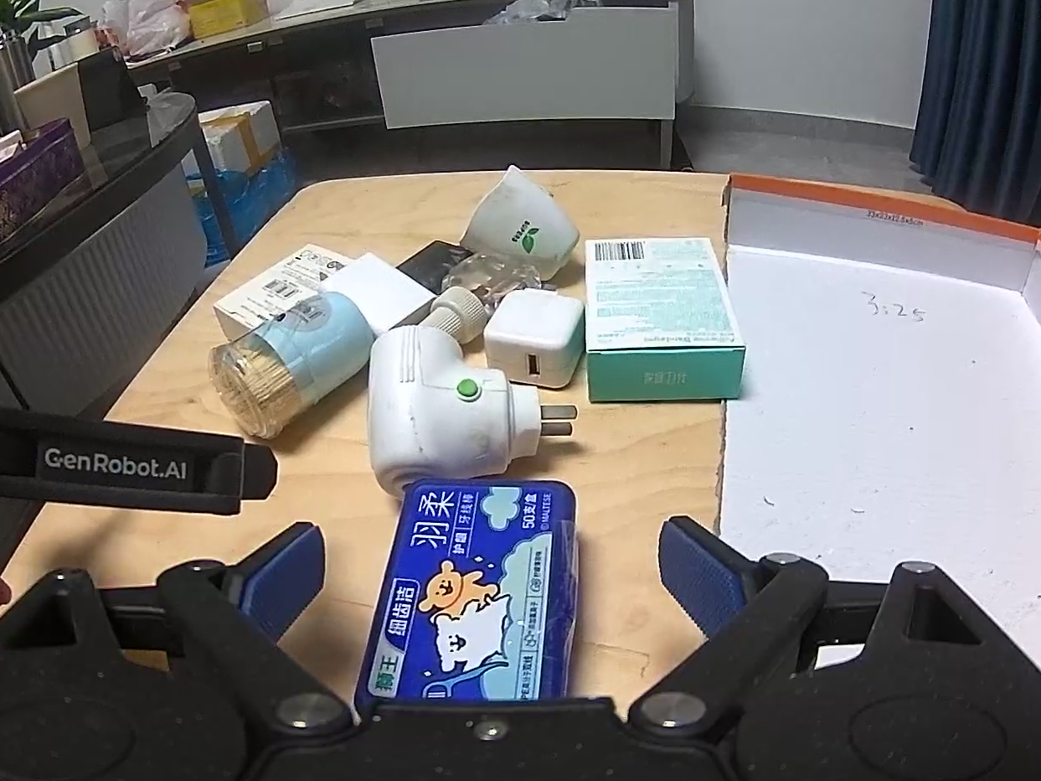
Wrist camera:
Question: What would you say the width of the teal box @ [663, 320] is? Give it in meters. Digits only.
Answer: 0.068

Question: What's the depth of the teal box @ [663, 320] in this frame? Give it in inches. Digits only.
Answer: 10.5

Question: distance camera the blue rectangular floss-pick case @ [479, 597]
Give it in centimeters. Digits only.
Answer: 17.3

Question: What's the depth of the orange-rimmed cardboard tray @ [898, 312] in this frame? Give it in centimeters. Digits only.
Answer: 29.8

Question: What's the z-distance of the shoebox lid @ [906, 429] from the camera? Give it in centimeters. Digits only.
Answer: 23.7

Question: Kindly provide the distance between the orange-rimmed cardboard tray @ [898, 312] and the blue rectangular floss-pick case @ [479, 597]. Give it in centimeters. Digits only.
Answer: 28.4

